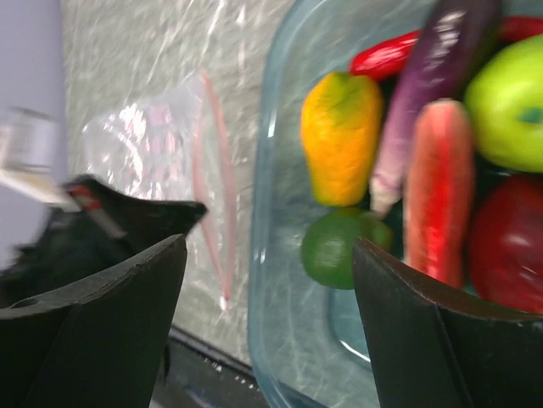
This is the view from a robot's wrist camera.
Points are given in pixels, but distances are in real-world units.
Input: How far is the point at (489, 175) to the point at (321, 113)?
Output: 12 centimeters
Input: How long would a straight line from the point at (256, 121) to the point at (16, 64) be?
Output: 59 centimeters
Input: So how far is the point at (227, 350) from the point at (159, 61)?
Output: 41 centimeters
